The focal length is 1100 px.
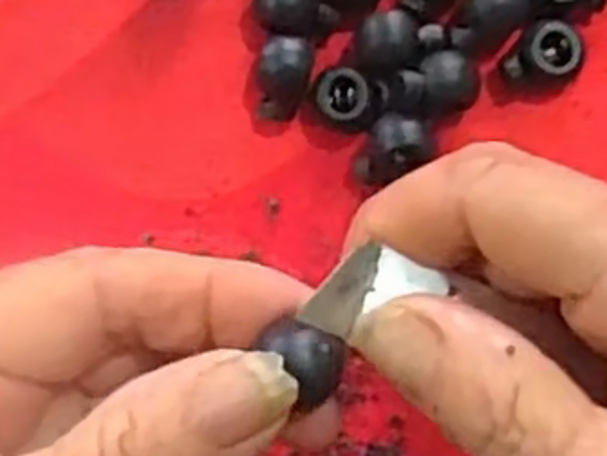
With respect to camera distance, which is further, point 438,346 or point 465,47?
point 465,47

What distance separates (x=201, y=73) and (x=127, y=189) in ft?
0.104

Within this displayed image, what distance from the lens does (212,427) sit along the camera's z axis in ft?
0.592

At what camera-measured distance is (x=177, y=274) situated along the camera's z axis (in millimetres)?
191

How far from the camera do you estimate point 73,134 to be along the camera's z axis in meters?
0.256

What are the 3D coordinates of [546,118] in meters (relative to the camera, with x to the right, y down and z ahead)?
(0.057, -0.026, 0.256)

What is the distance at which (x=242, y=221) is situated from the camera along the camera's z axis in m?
0.259

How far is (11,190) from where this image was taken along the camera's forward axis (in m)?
0.255

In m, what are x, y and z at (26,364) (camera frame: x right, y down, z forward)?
(-0.046, 0.023, 0.186)

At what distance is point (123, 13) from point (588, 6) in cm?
10.7

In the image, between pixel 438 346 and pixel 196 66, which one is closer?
pixel 438 346

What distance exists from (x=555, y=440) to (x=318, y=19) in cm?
11.8

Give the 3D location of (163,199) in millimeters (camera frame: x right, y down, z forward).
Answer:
(-32, -6, 258)

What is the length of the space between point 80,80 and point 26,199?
3.0 centimetres

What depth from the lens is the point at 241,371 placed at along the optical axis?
0.593 feet

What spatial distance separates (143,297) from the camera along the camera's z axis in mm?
190

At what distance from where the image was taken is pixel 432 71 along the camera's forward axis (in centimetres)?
24.4

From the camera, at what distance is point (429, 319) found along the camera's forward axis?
7.10 inches

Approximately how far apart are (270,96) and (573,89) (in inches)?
2.82

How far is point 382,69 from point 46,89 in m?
0.077
